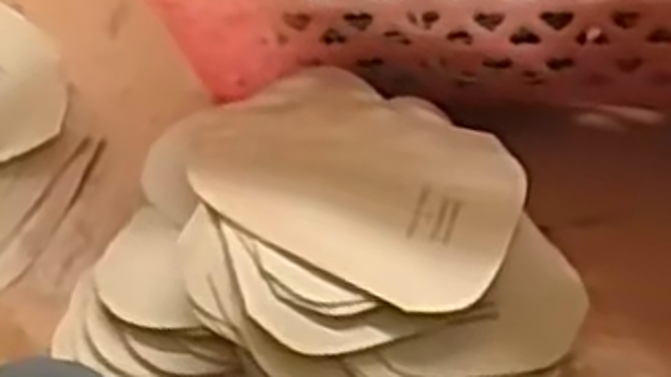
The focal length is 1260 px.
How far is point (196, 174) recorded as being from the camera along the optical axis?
516mm

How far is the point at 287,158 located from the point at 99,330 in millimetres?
104

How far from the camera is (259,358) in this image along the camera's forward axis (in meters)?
0.471

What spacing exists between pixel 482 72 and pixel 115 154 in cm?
17.4

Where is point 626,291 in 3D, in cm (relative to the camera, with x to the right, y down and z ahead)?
(12.2, 4.3, 53.8)

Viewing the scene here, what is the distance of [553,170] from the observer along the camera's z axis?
1.991 feet

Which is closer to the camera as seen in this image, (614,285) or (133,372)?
(133,372)

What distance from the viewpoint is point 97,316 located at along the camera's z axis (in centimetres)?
50.5

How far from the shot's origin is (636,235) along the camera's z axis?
569mm

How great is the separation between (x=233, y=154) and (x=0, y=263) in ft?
0.373

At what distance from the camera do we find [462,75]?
559 mm

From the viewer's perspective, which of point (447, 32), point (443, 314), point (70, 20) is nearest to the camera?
point (443, 314)

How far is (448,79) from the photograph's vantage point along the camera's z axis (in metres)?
0.562

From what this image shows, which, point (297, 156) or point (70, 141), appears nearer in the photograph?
point (297, 156)

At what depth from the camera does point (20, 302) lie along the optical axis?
0.526m

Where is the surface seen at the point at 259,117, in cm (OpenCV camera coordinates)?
(-3.3, -3.1, 54.2)

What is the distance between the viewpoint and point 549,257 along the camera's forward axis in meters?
0.504

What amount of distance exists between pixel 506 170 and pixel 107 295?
0.557ft

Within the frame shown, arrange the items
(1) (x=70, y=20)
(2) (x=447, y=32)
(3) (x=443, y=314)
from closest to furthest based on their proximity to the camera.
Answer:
(3) (x=443, y=314), (2) (x=447, y=32), (1) (x=70, y=20)

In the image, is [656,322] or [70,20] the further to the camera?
[70,20]

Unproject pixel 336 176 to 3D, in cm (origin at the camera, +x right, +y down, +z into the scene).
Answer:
(0.0, -0.5, 51.5)

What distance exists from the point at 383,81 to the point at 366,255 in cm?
10.9
